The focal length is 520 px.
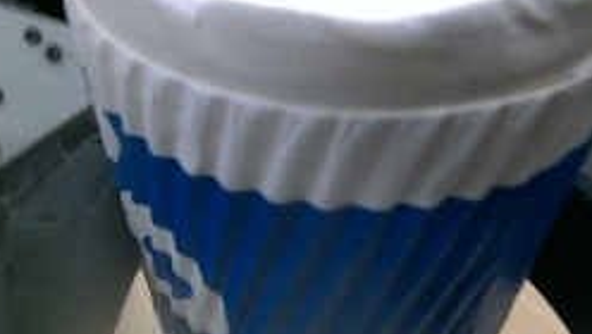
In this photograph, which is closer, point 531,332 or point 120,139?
point 120,139

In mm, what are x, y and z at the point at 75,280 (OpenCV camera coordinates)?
(-29, 15, 68)

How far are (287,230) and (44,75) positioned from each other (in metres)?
0.108

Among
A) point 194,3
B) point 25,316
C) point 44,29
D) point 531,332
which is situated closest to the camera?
point 194,3

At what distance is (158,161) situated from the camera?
54mm

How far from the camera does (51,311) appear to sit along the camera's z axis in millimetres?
67

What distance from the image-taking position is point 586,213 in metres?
0.077

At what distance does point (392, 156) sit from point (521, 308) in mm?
459

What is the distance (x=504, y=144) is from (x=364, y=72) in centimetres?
1.6

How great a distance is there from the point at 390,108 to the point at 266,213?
0.056 ft

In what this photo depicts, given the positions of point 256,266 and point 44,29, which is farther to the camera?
point 44,29

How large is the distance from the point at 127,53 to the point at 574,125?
1.72 inches

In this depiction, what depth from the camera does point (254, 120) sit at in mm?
46

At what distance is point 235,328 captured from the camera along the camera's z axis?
67 mm

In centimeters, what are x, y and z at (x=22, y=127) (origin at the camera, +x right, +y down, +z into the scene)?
(-6.9, -1.0, 12.7)

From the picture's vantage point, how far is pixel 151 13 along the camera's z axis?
0.139ft

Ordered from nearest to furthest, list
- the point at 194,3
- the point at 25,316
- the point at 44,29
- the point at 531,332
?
the point at 194,3 → the point at 25,316 → the point at 44,29 → the point at 531,332

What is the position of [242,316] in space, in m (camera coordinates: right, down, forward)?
(-0.007, 0.018, 0.064)

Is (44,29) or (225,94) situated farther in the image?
(44,29)

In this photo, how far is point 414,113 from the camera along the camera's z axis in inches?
1.74

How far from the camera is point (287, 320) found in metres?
0.063

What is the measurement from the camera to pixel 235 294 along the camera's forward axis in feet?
0.204
